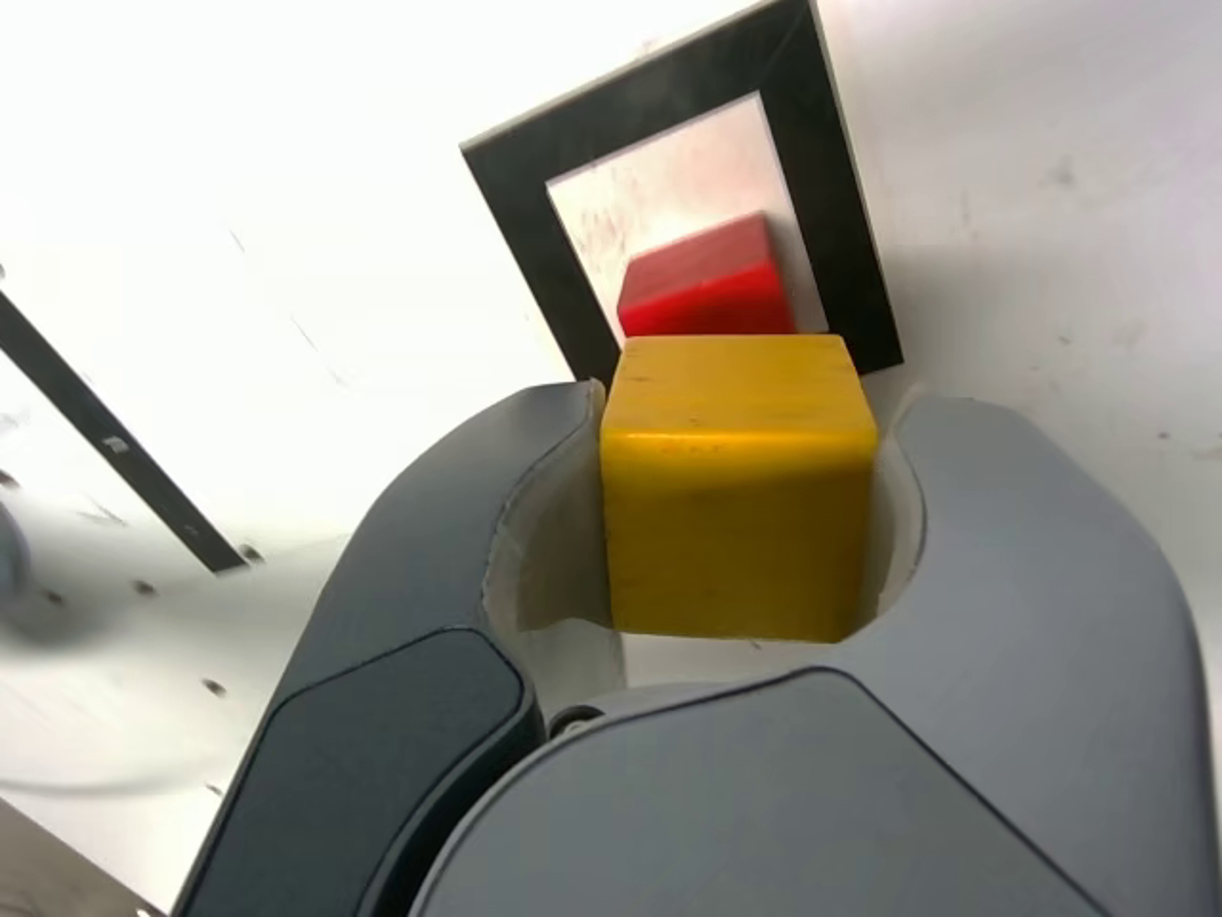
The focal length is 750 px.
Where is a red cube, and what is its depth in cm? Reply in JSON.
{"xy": [715, 281], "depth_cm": 17.7}
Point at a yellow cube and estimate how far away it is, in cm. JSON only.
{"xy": [739, 438], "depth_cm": 10.5}
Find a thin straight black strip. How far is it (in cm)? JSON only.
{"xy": [27, 348], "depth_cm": 26.2}
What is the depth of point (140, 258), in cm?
23.7
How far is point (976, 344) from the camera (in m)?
0.219
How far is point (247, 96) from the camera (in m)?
0.204
